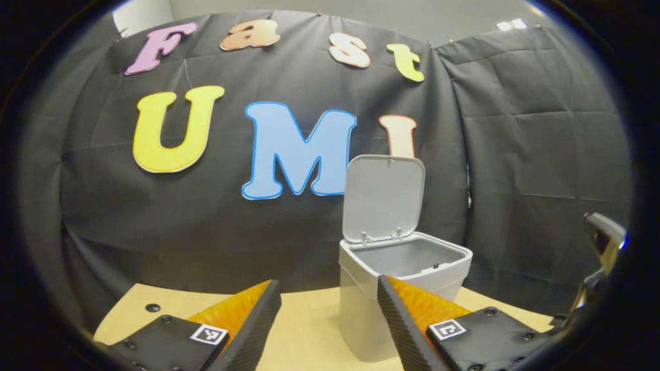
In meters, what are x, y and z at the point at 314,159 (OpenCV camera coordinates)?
(-0.054, -0.102, 0.706)

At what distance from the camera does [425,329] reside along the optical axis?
6.8cm

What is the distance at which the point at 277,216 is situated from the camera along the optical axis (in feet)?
2.152

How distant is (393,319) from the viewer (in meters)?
0.093

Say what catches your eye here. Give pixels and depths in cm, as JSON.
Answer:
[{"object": "grey bin", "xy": [363, 311], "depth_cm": 33.2}]

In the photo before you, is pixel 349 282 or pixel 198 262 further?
pixel 198 262

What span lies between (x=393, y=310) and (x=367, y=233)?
407 millimetres

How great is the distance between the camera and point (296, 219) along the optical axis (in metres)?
0.683

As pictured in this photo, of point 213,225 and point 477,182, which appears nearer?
point 213,225

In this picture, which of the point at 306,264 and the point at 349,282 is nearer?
the point at 349,282

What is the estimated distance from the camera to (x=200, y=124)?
1.805ft

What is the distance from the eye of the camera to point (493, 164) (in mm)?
828

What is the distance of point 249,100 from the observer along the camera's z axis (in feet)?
2.067

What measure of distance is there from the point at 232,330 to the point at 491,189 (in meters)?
1.161

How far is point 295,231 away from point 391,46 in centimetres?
120.3

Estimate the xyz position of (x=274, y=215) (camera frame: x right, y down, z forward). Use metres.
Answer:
(-0.183, 0.113, 0.652)

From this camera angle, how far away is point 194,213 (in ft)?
1.813

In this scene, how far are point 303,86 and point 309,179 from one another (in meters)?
0.415
